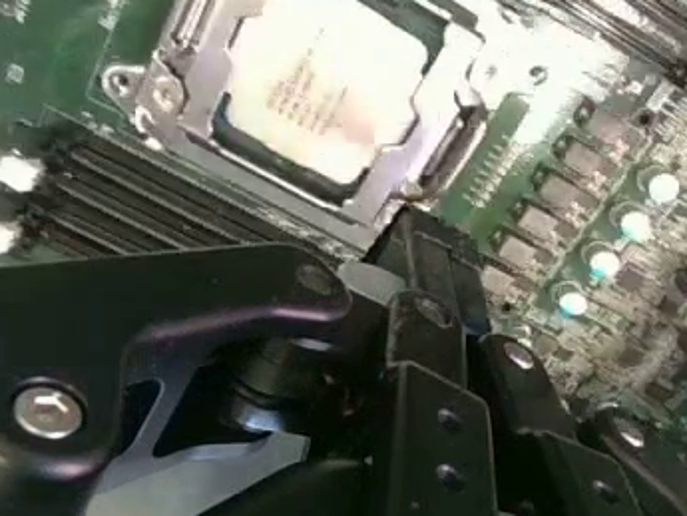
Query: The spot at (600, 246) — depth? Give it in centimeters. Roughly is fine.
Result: Around 23 centimeters.
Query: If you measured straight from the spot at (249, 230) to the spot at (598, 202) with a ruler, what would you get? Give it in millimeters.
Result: My estimate is 100 millimeters.
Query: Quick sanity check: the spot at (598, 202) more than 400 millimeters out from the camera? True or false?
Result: false
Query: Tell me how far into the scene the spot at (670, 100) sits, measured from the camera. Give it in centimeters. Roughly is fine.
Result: The camera is 21 centimeters from the spot at (670, 100).
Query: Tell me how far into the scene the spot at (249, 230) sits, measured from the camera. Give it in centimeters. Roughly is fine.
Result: Around 23 centimeters.
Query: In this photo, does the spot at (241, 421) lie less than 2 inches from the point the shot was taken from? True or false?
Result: false
